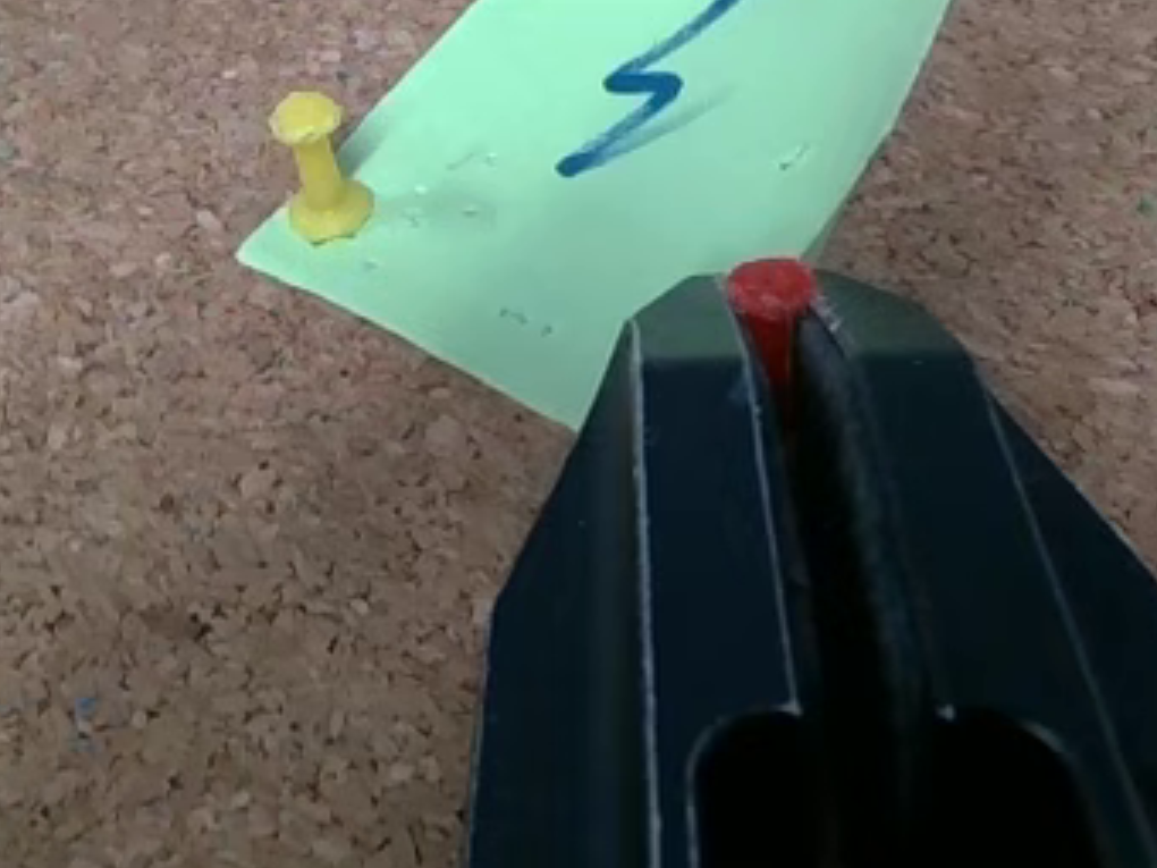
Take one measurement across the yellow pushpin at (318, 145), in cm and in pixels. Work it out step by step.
True size ≈ 1.5 cm
Opposite edges: (309, 90), (336, 240)
Size in the image = √((336 - 309)² + (240 - 90)²) = 152 px
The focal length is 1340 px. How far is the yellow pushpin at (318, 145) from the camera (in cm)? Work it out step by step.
Depth = focal length · true size / size in the image = 1340 · 1.5 / 152 = 13.2 cm
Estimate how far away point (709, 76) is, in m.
0.14
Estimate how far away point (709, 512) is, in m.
0.07
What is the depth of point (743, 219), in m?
0.12
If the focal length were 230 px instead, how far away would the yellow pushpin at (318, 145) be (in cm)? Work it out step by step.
Depth = focal length · true size / size in the image = 230 · 1.5 / 152 = 2.3 cm
